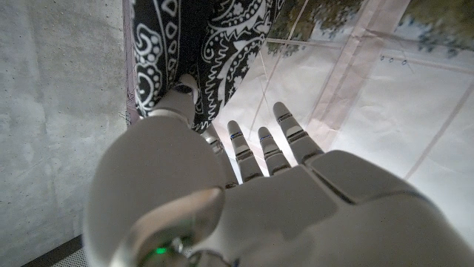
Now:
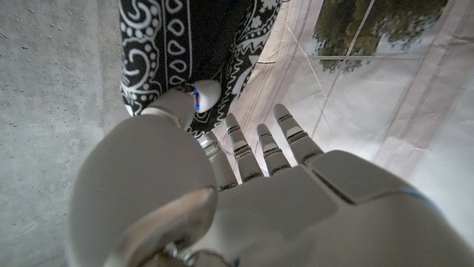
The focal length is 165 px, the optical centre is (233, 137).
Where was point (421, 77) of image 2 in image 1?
[340, 65]
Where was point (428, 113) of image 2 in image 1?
[342, 99]
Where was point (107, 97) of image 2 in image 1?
[45, 66]
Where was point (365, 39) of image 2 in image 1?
[303, 25]
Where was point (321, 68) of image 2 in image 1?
[267, 51]
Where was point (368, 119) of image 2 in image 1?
[299, 102]
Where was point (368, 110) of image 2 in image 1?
[299, 93]
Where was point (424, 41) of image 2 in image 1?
[345, 31]
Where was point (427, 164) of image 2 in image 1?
[338, 143]
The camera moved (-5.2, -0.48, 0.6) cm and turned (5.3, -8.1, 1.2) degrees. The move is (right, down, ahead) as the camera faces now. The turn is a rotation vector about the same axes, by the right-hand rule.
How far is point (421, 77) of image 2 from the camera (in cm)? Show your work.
Match in image 1: (340, 65)
Lens distortion: small, but non-square pixels can throw off triangulation
Estimated depth ~ 18.6 cm
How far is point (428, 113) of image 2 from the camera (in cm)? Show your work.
Match in image 1: (342, 99)
Lens distortion: small
Corrected for the turn = (342, 99) rotated by (-5.3, 8.1, -1.2) degrees = (376, 109)
Disparity in x = 376 - 428 = -52 px
Pixels from centre = 376 - 233 = 143 px
Depth = (focal length * move right - pixels from centre * move ahead) / disparity = (165 * (-5.2) - 143 * 0.6) / (-52) = (-858 - 85.8) / (-52) = -943.8 / (-52) = 18.1 cm
